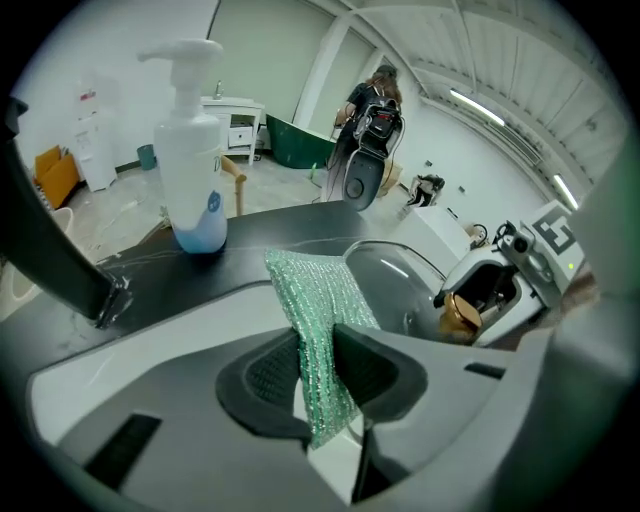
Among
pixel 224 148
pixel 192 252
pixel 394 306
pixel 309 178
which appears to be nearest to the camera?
pixel 192 252

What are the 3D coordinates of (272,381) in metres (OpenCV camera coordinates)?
(-0.023, 0.064, 0.060)

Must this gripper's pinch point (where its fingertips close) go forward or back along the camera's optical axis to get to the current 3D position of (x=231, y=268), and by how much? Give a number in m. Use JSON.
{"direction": "forward", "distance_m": 0.038}

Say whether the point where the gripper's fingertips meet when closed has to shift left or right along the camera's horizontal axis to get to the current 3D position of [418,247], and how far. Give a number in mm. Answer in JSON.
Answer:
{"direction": "right", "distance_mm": 881}

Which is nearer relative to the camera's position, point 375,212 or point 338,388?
point 338,388

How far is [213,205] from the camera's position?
11.2 centimetres

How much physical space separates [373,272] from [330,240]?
79mm

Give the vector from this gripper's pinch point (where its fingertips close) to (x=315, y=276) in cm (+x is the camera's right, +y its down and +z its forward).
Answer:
(-1.0, -3.5, 0.5)

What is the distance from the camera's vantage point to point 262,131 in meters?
1.816

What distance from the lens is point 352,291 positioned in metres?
0.128

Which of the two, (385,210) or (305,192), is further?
(385,210)

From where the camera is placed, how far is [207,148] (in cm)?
8.2

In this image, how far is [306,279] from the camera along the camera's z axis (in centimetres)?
10.9

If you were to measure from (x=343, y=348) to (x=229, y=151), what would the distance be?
224.9 cm

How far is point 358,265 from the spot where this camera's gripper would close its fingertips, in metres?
0.116

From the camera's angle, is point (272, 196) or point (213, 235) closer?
point (213, 235)

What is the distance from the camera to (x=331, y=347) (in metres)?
0.090

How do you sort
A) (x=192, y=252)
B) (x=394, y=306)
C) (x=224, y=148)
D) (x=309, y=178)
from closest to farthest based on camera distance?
(x=192, y=252), (x=394, y=306), (x=224, y=148), (x=309, y=178)

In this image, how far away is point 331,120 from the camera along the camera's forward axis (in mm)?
2463

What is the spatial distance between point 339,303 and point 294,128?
7.458ft

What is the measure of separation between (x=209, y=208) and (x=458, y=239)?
1996 mm

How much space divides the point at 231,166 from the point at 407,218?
132.9 cm

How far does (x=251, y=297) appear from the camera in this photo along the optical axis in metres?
0.141

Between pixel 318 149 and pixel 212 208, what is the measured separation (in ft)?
8.154

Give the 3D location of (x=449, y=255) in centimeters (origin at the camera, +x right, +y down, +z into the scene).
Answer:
(109.2, 2.2, 102.5)

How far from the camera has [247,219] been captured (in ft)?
0.634

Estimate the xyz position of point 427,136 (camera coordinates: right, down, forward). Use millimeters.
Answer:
(2992, -3198, 2973)
